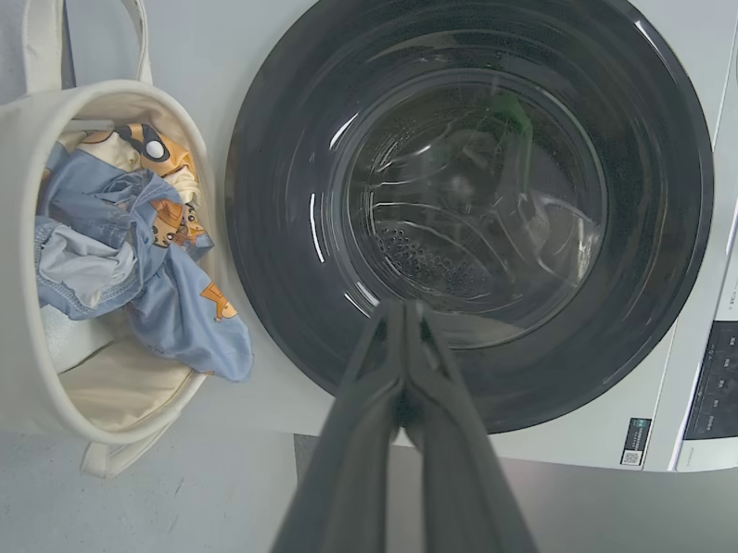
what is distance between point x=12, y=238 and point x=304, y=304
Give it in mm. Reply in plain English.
276 mm
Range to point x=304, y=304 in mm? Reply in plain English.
About 525 mm from the camera.
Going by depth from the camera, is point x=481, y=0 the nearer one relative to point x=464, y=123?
Yes
